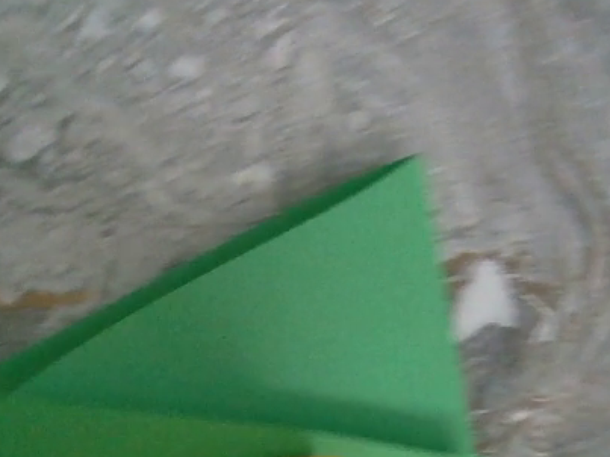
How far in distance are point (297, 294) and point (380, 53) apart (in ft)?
0.14

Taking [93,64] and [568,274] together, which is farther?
[568,274]

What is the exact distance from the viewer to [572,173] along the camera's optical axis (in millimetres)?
142

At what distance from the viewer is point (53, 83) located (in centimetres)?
7.3

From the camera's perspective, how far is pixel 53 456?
0.07 meters

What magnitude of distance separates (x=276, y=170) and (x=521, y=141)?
6.3 cm

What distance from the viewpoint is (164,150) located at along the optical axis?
0.08 m

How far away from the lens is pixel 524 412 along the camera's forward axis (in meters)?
0.15

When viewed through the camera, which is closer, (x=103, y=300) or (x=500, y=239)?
(x=103, y=300)

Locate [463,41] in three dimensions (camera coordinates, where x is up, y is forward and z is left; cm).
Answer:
(3.5, 11.3, -3.0)

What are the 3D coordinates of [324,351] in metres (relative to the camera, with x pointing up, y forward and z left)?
(-0.021, 0.099, -0.003)

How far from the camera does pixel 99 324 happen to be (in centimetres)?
8.0

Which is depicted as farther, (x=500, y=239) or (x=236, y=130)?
(x=500, y=239)

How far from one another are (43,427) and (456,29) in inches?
3.73

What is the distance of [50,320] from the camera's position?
3.00 inches

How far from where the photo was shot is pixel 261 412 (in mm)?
93
